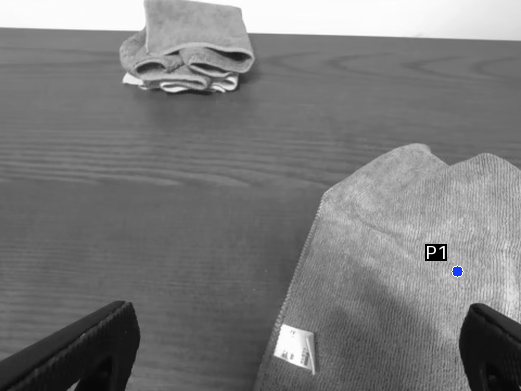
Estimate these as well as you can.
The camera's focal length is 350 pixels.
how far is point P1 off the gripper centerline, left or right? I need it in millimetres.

114 right

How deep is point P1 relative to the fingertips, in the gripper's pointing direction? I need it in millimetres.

128

